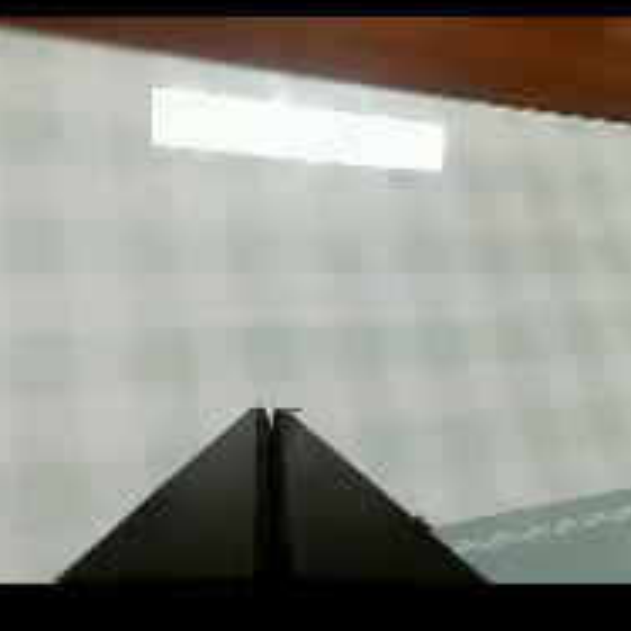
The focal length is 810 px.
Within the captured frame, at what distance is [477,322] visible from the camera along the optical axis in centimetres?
67.3

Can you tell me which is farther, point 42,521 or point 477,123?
point 477,123

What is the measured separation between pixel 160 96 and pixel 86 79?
0.056m

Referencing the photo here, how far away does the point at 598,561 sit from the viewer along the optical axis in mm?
641

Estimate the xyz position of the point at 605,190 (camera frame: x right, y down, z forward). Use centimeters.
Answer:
(28.9, -12.5, 82.0)

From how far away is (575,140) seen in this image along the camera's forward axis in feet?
2.721

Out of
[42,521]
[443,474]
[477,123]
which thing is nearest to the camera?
[42,521]

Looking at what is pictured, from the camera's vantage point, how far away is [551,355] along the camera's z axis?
27.50 inches

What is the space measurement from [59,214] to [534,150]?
0.471 m

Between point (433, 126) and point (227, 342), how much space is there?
12.24 inches

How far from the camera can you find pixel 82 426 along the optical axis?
0.489m

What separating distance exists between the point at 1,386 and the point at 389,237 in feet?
1.072

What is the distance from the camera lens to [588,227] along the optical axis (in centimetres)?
78.5

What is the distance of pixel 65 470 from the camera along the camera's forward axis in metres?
0.476

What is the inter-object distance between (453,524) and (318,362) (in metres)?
0.152

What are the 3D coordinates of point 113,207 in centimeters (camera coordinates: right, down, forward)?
(-13.9, -7.5, 55.3)

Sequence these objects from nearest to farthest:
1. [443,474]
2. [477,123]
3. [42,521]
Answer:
[42,521] < [443,474] < [477,123]

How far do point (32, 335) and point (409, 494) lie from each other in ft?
0.925

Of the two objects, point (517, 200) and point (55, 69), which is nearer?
point (55, 69)

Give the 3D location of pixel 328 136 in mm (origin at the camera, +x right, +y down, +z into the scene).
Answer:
(11, -148, 673)

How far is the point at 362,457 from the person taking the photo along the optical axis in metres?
0.573

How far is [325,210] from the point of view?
25.25 inches

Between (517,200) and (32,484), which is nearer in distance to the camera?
(32,484)
